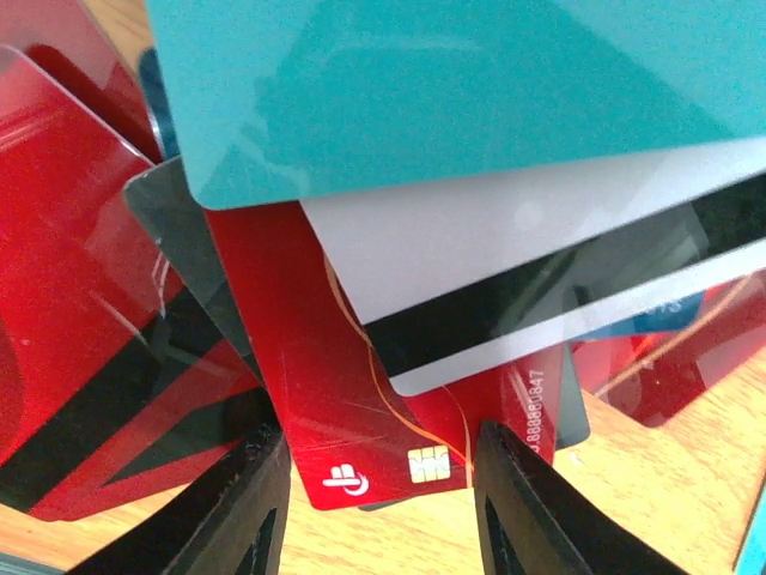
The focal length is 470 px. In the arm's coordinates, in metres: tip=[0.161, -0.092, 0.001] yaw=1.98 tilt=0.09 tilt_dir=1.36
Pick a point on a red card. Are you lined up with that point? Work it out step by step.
Red card: pixel (368, 446)
Going straight down, the gripper lands at: (382, 450)
Error right in the picture ~ -0.003 m
Error up in the picture ~ 0.006 m
Picture right, in the arm's axes = (cos(yaw), sin(yaw)) = (cos(1.98), sin(1.98)) = (-0.398, 0.917)
Picture up, in the arm's axes = (-sin(yaw), cos(yaw)) = (-0.917, -0.398)
Move = error right * picture right + error up * picture up = -0.003 * (-0.398, 0.917) + 0.006 * (-0.917, -0.398) = (-0.004, -0.005) m
Goal = tip + move = (0.161, -0.092) + (-0.004, -0.005) = (0.157, -0.097) m
Length of the move = sqrt((-0.004)**2 + (-0.005)**2) = 0.006 m
Lined up (within 0.02 m)? 0.006 < 0.02, so yes
